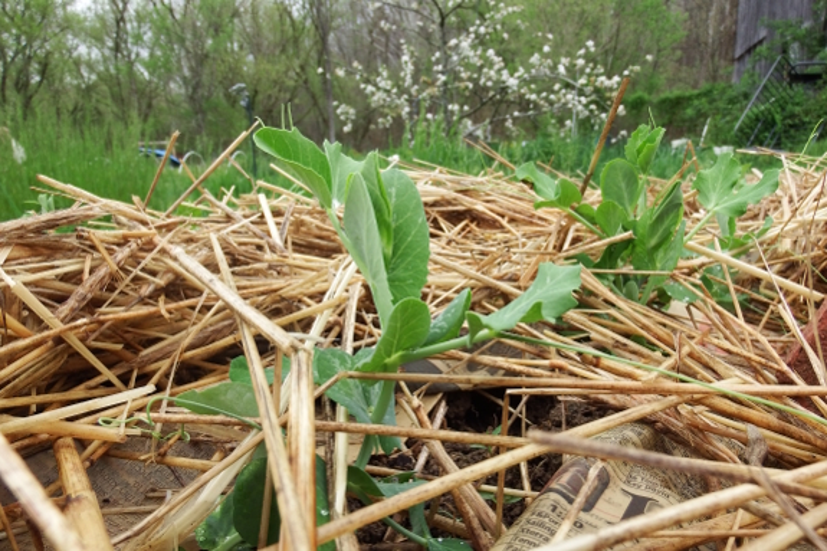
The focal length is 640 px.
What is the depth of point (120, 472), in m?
0.269
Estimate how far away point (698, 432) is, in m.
0.256
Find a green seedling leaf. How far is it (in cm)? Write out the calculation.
Position in the image: (367, 243)
Edges: (351, 179), (383, 325)
Span in the image = √((383 - 351)² + (325 - 179)²) = 149 px
True span ≈ 5.0 cm
Distance from the camera = focal length × true span / span in the image = 640 × 5.0 / 149 = 21.5 cm
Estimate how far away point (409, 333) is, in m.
0.208
